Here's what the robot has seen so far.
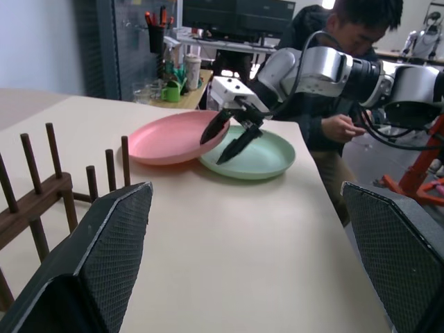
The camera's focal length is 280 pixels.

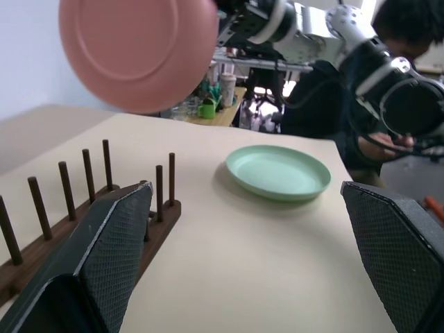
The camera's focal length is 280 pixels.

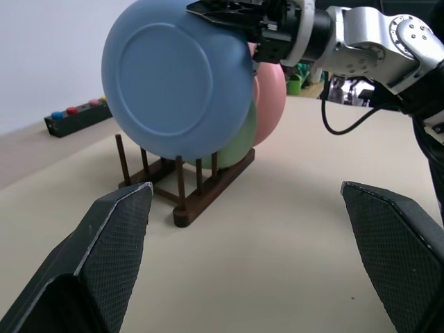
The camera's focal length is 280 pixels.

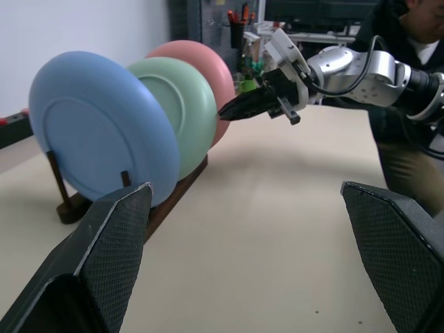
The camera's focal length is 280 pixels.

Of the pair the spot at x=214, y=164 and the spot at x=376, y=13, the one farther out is the spot at x=376, y=13.
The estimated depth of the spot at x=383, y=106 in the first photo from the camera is sixteen inches.
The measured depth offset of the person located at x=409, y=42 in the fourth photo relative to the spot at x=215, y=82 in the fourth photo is twenty inches.
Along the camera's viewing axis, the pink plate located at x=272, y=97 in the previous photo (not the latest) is fifteen inches out.
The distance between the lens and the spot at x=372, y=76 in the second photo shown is thirteen inches.
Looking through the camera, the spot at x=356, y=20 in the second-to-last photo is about ten inches away.
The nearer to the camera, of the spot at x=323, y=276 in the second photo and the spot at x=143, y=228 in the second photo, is the spot at x=143, y=228 in the second photo.
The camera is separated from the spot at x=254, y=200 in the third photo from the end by seventeen inches.
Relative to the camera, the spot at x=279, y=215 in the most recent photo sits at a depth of fourteen inches.
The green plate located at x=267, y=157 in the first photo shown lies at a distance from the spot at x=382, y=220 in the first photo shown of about seventeen inches.
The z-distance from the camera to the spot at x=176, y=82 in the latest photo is thirteen inches.
